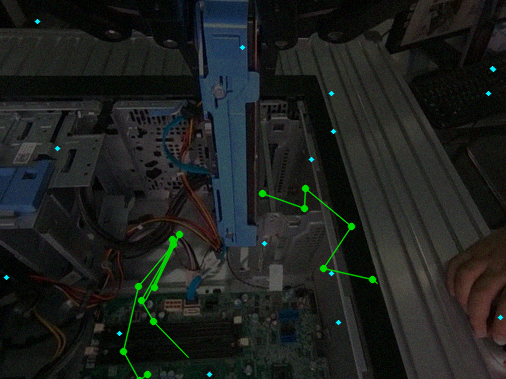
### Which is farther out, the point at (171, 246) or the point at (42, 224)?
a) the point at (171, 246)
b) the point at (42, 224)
a

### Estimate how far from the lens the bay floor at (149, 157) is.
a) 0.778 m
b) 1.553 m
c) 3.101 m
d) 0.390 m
d

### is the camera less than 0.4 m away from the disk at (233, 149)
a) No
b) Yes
b

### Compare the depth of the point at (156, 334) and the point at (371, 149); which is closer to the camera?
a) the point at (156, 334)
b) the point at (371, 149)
a

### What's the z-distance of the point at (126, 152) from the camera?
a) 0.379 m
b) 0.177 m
a

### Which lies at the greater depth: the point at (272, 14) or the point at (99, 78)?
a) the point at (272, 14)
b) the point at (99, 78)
b

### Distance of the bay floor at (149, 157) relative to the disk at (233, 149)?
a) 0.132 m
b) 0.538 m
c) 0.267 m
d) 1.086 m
c

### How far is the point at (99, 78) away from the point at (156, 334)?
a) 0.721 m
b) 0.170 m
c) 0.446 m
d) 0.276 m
d

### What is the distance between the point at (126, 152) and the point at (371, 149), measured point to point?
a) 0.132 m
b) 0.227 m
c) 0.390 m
c

